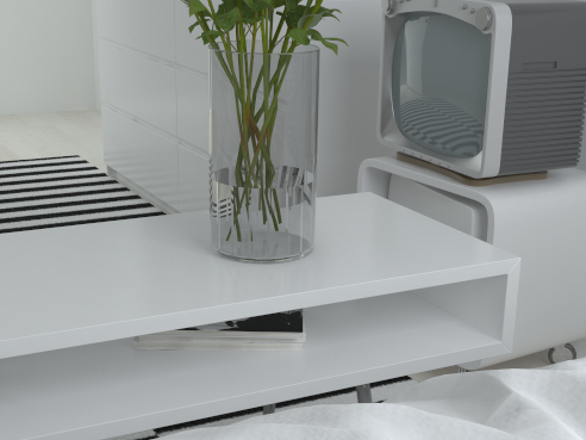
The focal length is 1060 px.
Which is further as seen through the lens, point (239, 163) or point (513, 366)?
point (513, 366)

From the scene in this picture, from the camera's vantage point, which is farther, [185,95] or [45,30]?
[45,30]

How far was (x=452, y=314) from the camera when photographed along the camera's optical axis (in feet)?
5.82

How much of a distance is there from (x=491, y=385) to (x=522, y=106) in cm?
188

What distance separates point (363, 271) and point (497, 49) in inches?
29.1

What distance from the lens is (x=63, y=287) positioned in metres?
1.46

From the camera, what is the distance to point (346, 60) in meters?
2.82

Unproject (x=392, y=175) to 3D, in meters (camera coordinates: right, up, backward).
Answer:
(0.24, 0.10, -2.53)

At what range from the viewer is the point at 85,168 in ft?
14.4

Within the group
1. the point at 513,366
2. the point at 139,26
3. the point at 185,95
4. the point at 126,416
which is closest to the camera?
the point at 126,416

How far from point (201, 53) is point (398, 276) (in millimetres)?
1870

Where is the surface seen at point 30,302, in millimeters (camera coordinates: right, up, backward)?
(-347, -109, -1401)

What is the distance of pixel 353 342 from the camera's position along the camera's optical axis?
1.64 meters

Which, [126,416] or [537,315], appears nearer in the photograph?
[126,416]

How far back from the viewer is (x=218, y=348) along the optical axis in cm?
161

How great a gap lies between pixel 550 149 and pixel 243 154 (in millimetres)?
929

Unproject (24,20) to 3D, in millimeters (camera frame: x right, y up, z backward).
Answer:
(-1352, 996, -5454)

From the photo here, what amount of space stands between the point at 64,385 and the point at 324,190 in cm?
151

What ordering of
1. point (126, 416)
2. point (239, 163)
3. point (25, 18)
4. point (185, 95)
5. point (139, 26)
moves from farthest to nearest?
point (25, 18) → point (139, 26) → point (185, 95) → point (239, 163) → point (126, 416)

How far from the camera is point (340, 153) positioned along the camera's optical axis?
2888 millimetres

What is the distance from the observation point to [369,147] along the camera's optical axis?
115 inches

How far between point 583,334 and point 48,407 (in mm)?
1419

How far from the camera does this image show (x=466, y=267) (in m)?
1.58
